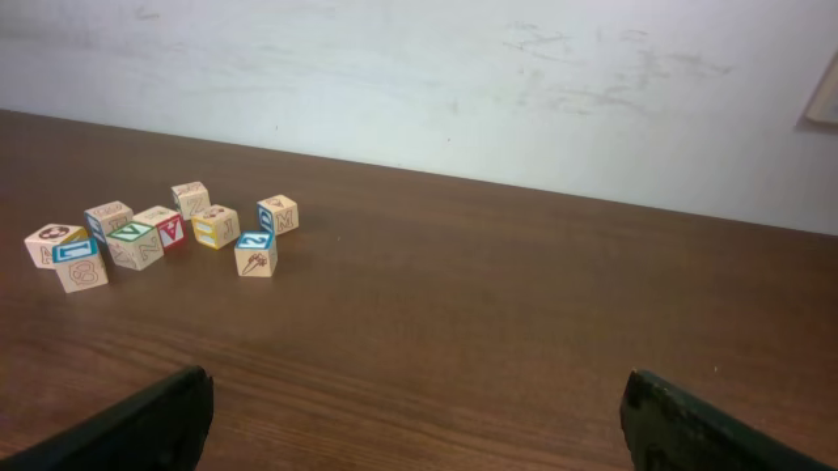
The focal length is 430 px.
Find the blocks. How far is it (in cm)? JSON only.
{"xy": [215, 225], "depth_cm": 40.9}
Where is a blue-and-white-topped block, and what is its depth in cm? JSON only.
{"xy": [257, 251], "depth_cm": 37.5}
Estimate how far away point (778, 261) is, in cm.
48.8
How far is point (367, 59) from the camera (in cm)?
57.1
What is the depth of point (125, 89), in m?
0.67
